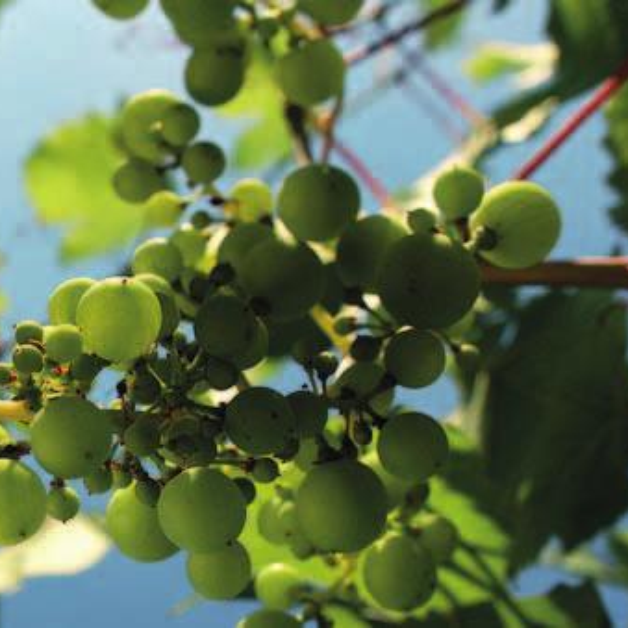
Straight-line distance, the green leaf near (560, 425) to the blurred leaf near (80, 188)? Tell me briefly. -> I get 16.2 cm.
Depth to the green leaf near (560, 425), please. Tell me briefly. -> Close to 27.2 cm.
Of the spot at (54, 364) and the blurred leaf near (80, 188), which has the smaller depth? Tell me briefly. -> I'd say the spot at (54, 364).
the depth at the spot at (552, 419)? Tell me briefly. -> 27.3 cm.
